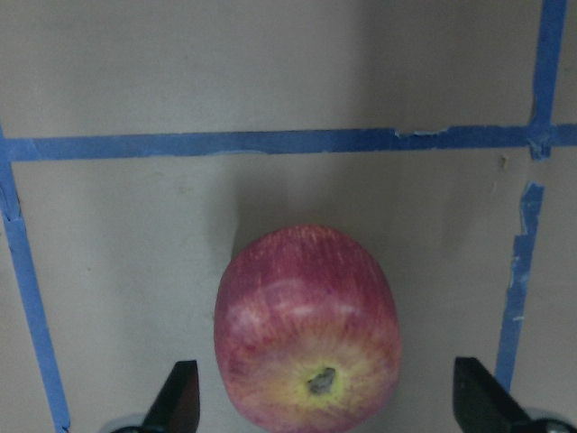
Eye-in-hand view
Looking at this photo, what's the depth of the spot at (233, 375)? A rough figure will do. -> 6 inches
Looking at this photo, what's the depth of the spot at (510, 411)? A rough figure will do. -> 4 inches
Looking at this photo, what's the depth of the spot at (325, 196)? A rough figure will do. -> 8 inches
Looking at this photo, what's the depth of the spot at (317, 117)? A rough figure will do. -> 7 inches
Looking at this photo, what's the depth of the spot at (87, 388)? A rough figure will do. -> 9 inches
Looking at this photo, what's the depth of the spot at (105, 33)? A rough figure will do. -> 7 inches
